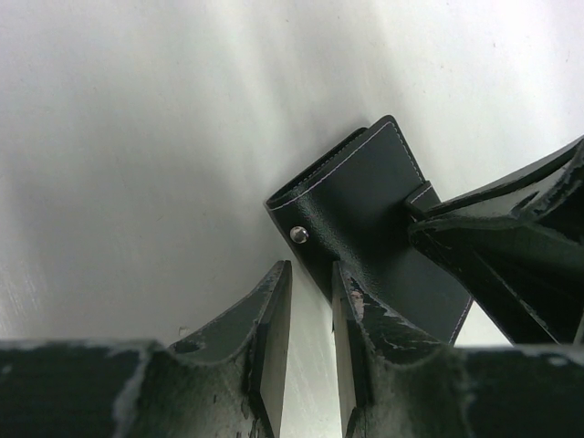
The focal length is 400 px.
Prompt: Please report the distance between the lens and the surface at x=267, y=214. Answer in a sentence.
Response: From where the picture was taken, the surface at x=267, y=214 is about 15 cm away.

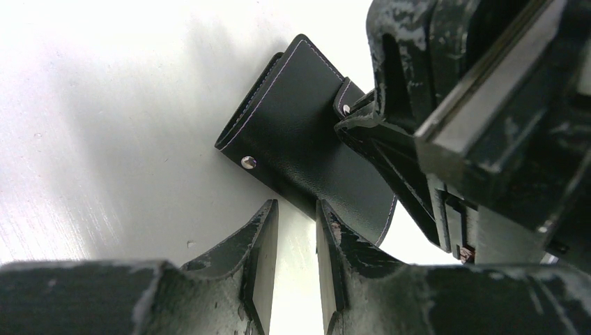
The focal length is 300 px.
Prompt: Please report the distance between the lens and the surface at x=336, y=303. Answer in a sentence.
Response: From where the picture was taken, the surface at x=336, y=303 is about 7 cm away.

